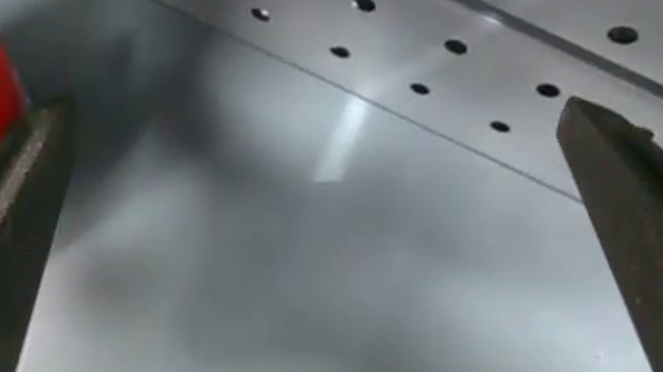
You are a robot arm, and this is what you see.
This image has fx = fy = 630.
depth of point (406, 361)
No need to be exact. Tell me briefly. Seen from the camera, point (406, 361) lies at a depth of 0.19 m.
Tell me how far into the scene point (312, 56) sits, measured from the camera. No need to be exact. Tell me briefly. Point (312, 56) is at a depth of 0.20 m.
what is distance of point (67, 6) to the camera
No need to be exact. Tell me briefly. The z-distance from the camera to point (67, 6) is 0.20 m.
